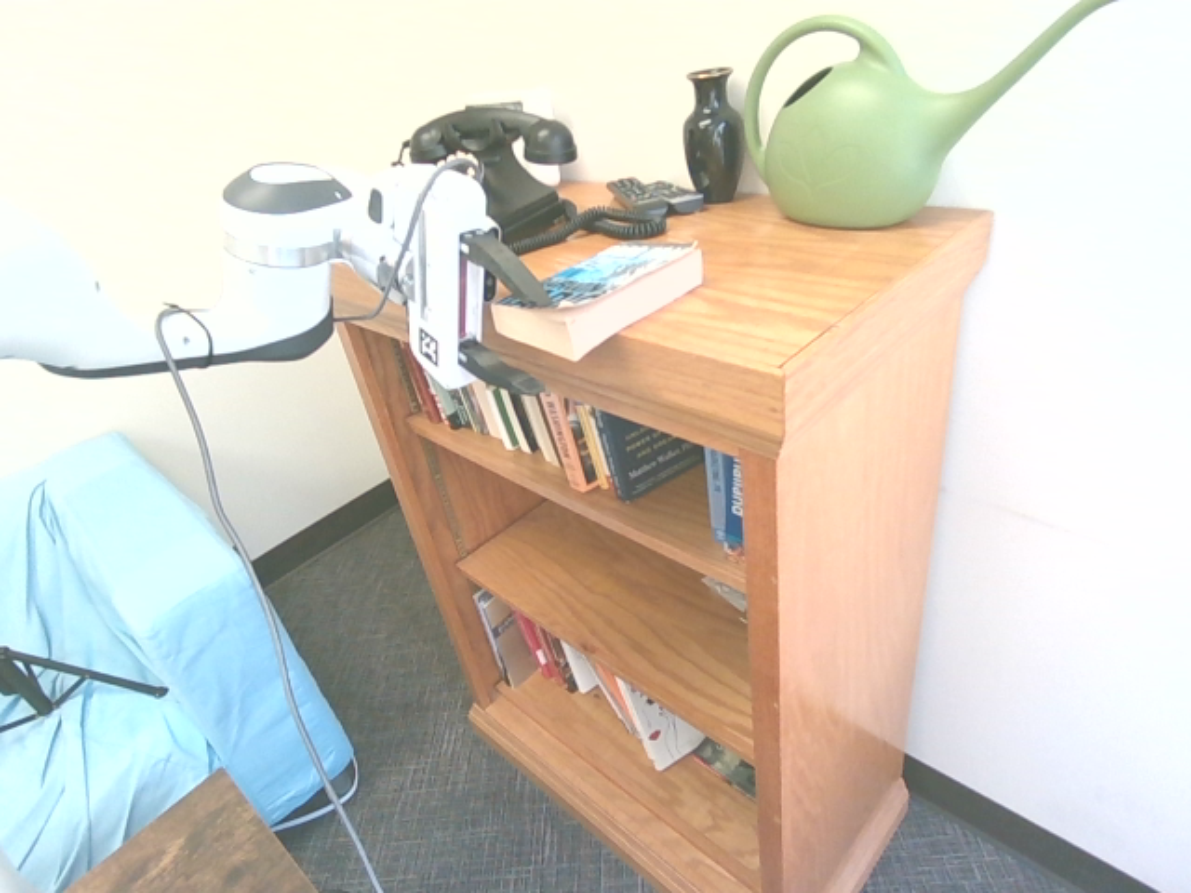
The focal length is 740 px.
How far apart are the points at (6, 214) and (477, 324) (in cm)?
34.4
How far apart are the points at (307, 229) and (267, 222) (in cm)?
3.4
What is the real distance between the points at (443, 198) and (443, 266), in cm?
6.2
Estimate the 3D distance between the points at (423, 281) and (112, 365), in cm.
25.6
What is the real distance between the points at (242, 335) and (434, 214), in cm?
21.8
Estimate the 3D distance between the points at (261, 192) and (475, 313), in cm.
20.4
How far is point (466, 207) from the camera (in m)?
0.599
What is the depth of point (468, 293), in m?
0.661
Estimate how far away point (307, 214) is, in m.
0.645
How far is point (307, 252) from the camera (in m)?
0.660
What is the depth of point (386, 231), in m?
0.648
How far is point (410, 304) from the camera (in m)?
0.701
